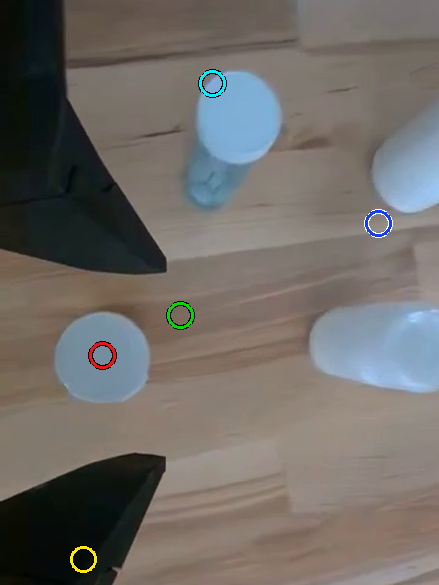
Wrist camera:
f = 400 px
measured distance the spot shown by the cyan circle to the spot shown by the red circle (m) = 0.09
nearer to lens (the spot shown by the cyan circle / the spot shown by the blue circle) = spot shown by the cyan circle
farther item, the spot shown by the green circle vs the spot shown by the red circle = spot shown by the green circle
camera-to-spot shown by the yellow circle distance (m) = 0.06
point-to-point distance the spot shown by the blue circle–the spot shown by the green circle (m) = 0.11
